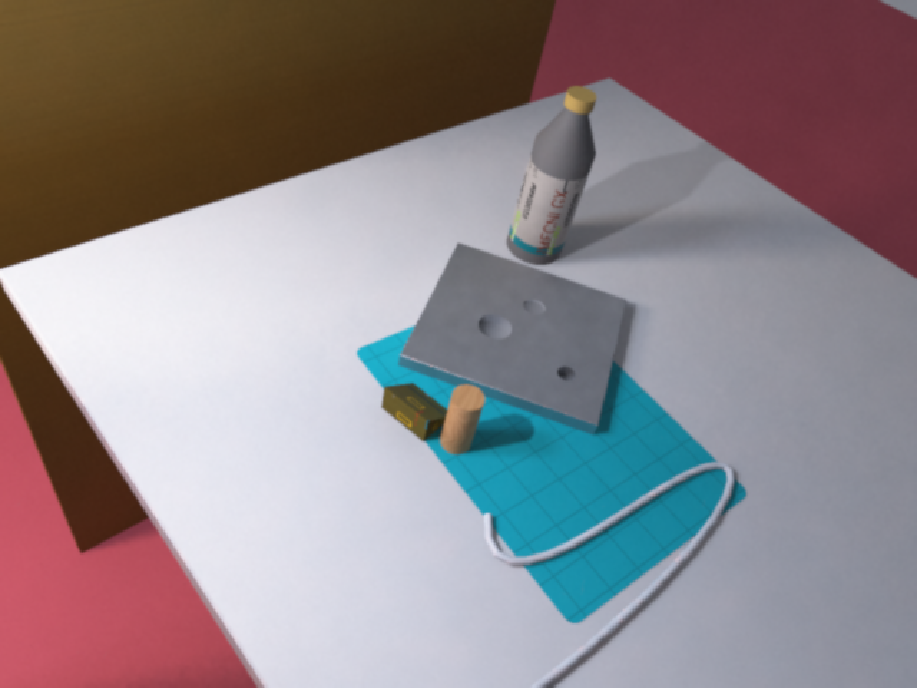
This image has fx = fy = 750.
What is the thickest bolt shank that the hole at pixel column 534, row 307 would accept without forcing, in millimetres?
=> roughly 23 mm
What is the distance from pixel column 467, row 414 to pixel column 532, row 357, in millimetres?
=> roughly 141 mm
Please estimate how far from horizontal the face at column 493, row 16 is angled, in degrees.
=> roughly 90 degrees
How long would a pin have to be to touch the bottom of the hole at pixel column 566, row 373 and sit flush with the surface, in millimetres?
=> roughly 14 mm
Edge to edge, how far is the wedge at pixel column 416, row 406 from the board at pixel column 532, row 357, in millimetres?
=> roughly 14 mm
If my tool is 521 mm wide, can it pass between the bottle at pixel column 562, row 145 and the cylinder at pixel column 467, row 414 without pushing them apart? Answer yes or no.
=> no
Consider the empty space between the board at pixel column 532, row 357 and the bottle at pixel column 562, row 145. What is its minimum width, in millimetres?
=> roughly 24 mm
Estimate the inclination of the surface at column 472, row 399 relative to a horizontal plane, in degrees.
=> roughly 0 degrees
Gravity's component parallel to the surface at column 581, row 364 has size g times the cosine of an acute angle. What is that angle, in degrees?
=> roughly 89 degrees
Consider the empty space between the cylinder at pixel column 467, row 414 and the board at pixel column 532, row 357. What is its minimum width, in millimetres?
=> roughly 48 mm
